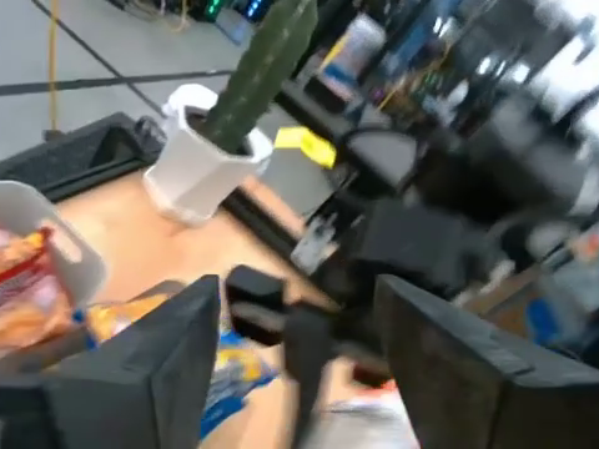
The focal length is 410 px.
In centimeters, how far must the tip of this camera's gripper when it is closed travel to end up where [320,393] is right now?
10.7

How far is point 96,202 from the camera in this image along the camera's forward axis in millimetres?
524

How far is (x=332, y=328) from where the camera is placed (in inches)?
8.60

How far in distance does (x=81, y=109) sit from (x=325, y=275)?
6.584 ft

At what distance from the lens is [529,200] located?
0.706ft

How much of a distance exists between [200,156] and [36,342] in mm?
318

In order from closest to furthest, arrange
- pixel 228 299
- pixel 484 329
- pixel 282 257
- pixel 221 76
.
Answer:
pixel 484 329, pixel 228 299, pixel 282 257, pixel 221 76

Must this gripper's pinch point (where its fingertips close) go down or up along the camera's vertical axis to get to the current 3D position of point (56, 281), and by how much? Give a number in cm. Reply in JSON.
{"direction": "down", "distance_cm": 2.9}

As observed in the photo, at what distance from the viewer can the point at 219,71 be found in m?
3.927

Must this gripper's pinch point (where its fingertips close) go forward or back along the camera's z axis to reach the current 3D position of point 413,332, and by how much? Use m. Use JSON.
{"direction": "back", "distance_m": 0.021}

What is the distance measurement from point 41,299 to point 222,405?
0.590 feet

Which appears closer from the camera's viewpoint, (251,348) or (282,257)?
(251,348)

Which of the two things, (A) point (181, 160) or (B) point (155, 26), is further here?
(B) point (155, 26)

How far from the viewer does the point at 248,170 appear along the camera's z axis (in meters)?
0.587

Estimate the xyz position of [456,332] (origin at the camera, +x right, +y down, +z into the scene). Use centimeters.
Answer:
(2.8, 2.0, 7.6)

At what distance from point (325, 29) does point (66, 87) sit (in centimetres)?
181.6

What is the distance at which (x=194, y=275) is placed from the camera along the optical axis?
1.811ft

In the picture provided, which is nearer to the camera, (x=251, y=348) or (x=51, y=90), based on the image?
(x=251, y=348)

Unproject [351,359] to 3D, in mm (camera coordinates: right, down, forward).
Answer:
(27, 73, 221)

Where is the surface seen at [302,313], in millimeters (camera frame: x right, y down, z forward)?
(1, 48, 219)

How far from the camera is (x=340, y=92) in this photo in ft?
3.489

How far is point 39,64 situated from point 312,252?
7.437 ft

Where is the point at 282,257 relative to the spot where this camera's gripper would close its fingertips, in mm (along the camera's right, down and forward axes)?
(-32, 38, 606)

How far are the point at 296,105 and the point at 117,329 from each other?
0.826 metres

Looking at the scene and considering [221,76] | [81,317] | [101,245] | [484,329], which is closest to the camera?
[484,329]

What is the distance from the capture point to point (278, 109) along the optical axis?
1.048 m

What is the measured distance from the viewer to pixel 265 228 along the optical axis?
0.726m
